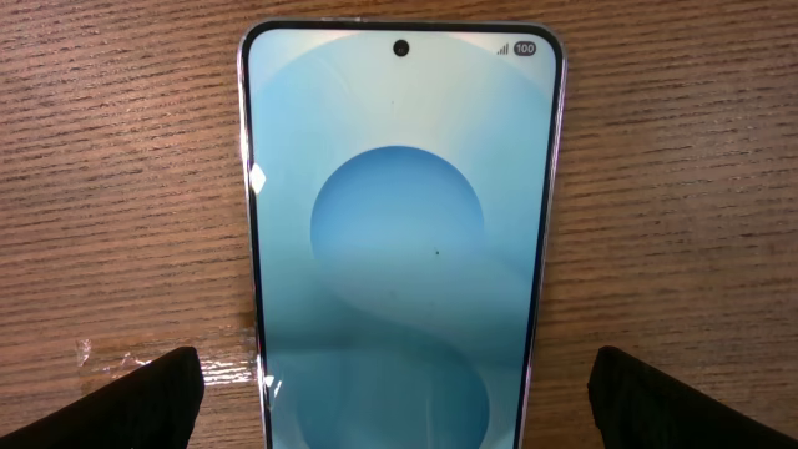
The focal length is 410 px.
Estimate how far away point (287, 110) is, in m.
0.090
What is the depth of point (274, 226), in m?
0.097
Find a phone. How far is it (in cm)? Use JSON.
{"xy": [403, 111], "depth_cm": 9.0}
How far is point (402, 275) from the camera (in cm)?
10.0
